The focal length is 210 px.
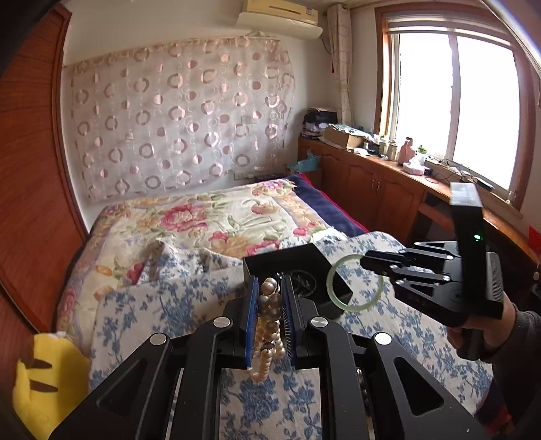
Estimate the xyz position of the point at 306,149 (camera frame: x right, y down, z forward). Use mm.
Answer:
(391, -865, 2097)

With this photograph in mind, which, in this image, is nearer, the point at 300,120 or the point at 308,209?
the point at 308,209

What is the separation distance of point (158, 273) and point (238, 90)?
1777 mm

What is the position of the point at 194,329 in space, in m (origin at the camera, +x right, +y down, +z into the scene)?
(-0.113, 0.146, 0.269)

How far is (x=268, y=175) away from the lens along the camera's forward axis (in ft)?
7.14

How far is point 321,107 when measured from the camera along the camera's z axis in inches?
79.25

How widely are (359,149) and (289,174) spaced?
31.39 inches

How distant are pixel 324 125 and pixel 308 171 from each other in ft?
1.78

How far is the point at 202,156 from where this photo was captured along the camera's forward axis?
186.1 centimetres

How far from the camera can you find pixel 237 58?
1447mm

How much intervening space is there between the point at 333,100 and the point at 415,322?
7.599 feet

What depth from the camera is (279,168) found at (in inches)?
87.09

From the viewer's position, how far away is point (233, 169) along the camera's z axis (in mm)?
2066

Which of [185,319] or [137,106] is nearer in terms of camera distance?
[185,319]

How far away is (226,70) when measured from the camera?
58.31 inches

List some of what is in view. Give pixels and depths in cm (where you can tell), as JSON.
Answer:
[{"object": "yellow plush toy", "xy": [44, 372]}, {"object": "bunched pearl necklace", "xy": [269, 325]}, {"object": "box", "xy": [291, 257], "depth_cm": 35.3}]

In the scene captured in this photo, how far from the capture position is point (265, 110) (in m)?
1.84

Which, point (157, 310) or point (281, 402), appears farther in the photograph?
point (157, 310)
